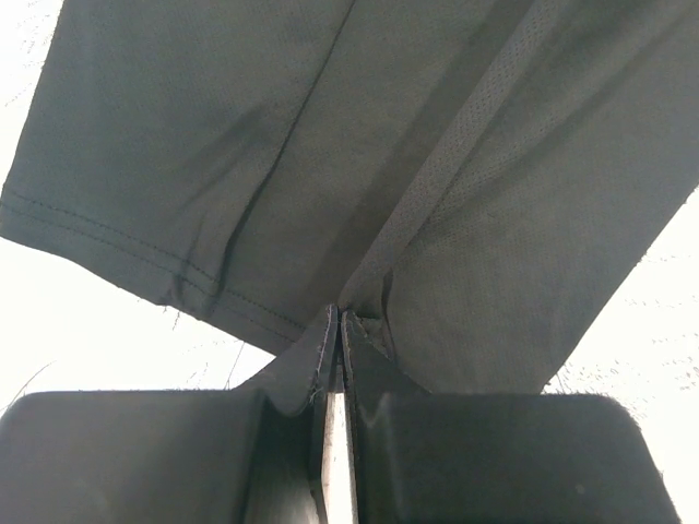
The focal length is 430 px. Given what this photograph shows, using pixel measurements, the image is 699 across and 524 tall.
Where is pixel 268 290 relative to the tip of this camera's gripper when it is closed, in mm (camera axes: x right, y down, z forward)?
(-29, -8, 30)

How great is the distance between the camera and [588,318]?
0.170 metres

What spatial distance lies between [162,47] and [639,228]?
193 mm

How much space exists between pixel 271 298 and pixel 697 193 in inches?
6.65

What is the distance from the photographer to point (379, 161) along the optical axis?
16.4cm

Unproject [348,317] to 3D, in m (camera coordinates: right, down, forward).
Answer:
(0.002, 0.016, 0.131)

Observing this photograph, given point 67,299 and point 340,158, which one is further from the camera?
point 67,299

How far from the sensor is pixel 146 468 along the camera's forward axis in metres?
0.030

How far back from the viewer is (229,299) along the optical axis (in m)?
0.181

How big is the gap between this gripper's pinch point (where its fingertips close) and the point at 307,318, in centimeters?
3.4

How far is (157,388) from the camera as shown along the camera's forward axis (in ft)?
0.639

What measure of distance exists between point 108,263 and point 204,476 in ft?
0.572

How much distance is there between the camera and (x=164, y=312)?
0.608 feet

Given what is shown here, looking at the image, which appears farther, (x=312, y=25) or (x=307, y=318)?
(x=307, y=318)

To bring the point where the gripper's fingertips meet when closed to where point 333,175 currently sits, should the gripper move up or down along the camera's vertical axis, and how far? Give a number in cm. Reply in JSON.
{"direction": "up", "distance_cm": 5.3}

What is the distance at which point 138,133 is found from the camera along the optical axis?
16.7 cm

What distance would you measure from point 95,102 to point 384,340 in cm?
14.8

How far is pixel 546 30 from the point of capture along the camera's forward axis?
146mm

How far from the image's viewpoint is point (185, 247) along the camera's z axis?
177 mm

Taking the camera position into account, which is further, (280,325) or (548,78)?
(280,325)

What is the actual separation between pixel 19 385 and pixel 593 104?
0.272 m

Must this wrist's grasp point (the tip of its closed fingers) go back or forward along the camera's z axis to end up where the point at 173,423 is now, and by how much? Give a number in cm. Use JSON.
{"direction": "back", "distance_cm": 11.7}

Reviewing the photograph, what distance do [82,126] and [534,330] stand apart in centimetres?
19.8

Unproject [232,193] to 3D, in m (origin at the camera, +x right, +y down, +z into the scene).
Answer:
(-0.043, -0.029, 0.170)

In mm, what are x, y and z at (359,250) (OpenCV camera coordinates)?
(8, -6, 172)
